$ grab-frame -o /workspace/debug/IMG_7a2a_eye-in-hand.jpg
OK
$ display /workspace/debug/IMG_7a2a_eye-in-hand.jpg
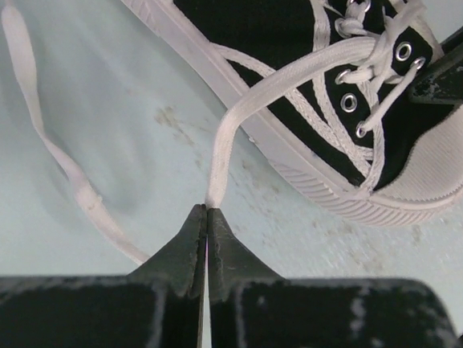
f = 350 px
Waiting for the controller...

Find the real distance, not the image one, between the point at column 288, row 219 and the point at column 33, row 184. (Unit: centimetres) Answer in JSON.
{"result_cm": 14.6}

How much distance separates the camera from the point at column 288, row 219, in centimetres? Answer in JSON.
{"result_cm": 21.8}

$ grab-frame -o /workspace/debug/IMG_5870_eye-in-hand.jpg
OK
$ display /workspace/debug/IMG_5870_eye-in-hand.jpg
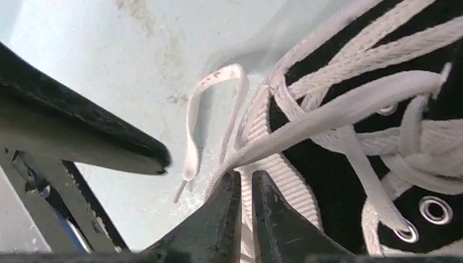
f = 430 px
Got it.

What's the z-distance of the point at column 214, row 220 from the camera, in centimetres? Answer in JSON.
{"result_cm": 9.6}

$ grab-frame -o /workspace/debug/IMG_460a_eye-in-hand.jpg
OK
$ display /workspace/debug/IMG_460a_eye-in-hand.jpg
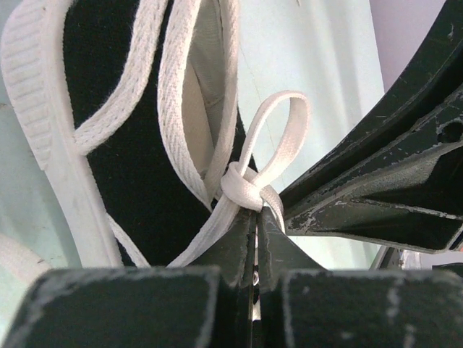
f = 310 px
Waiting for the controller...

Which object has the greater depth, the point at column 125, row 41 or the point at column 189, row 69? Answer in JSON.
{"result": "point at column 189, row 69"}

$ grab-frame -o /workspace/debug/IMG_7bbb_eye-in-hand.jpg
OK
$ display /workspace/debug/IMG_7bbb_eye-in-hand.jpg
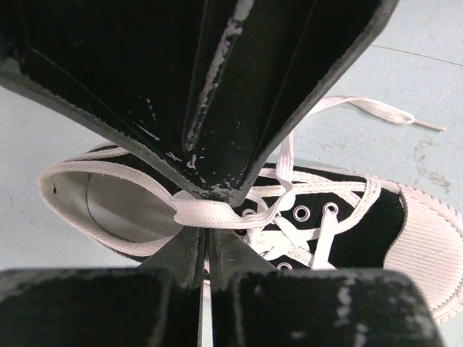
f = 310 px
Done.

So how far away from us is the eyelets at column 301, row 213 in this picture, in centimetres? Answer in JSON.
{"result_cm": 16.7}

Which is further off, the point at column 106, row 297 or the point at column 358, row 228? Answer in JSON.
{"result": "point at column 358, row 228"}

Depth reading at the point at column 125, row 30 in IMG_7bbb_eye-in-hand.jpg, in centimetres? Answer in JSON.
{"result_cm": 5.7}

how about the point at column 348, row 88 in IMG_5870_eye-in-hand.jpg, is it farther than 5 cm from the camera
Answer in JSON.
{"result": true}

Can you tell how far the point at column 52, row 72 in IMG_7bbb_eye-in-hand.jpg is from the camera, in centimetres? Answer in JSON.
{"result_cm": 5.6}

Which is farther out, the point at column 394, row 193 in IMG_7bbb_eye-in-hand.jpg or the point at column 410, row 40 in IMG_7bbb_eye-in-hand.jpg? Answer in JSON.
{"result": "point at column 410, row 40 in IMG_7bbb_eye-in-hand.jpg"}

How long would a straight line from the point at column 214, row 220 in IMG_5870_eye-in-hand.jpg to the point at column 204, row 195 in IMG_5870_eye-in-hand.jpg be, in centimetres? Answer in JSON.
{"result_cm": 16.7}

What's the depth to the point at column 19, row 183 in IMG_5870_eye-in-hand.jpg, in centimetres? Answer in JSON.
{"result_cm": 43.4}

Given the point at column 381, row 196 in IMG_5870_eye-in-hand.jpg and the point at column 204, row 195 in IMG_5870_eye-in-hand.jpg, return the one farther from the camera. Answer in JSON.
{"result": "point at column 204, row 195 in IMG_5870_eye-in-hand.jpg"}

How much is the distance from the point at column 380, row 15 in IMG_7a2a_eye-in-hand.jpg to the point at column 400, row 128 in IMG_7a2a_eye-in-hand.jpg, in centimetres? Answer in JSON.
{"result_cm": 5.6}

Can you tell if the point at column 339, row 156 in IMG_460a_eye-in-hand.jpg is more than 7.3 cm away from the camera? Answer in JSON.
{"result": true}

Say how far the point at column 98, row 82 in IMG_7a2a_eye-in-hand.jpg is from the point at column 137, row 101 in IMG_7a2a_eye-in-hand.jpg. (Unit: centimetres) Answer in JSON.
{"result_cm": 2.1}

